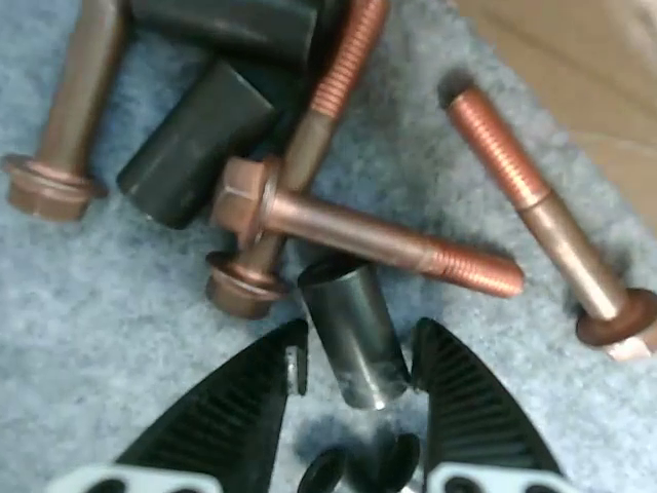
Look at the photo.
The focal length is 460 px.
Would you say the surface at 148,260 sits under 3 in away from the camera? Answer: no
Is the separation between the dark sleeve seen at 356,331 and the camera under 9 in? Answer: yes
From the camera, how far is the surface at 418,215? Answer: Maybe 4.5 in.
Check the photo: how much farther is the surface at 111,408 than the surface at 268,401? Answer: Around 1.1 in, I think.
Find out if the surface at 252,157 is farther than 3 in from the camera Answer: yes
